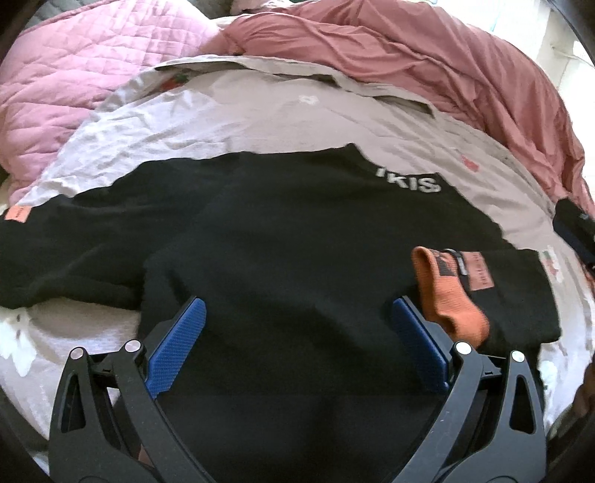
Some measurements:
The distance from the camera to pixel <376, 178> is 23 cm.
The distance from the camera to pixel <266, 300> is 14 cm.
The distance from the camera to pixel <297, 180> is 21 cm.
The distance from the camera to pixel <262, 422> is 9 cm.
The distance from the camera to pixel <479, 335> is 11 cm.
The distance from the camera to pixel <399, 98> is 39 cm.
